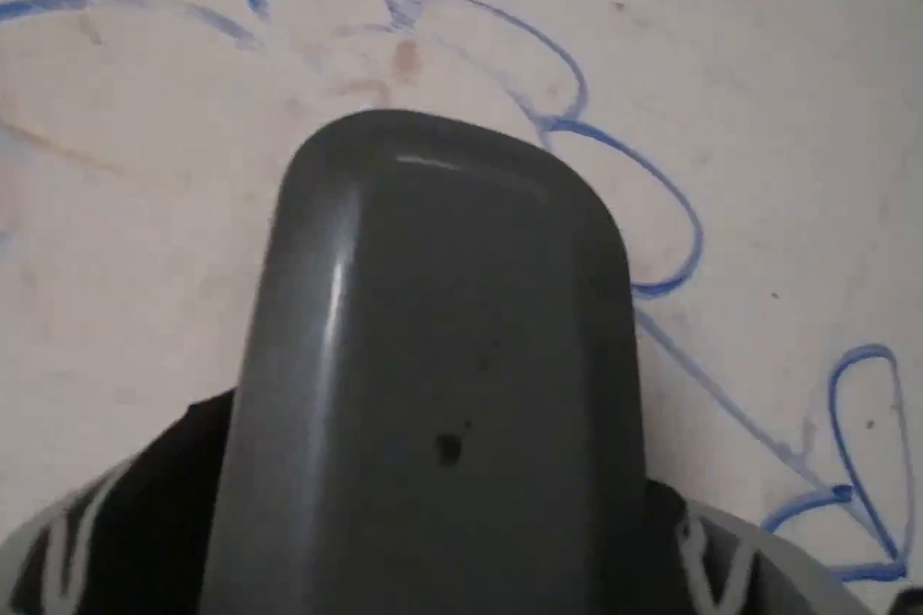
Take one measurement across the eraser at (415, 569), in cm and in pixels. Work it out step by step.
Actual span ≈ 5.4 cm
Edges: (205, 569), (630, 569)
Span in the image = 630 − 205 = 425 px
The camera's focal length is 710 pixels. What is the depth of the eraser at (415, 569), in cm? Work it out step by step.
Distance = focal length × actual span ÷ span in the image = 710 × 5.4 ÷ 425 = 9.0 cm
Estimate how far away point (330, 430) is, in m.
0.085
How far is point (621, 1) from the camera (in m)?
0.204
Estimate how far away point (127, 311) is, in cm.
11.2
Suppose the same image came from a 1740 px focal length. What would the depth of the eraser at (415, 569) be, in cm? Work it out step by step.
Distance = focal length × actual span ÷ span in the image = 1740 × 5.4 ÷ 425 = 22.1 cm
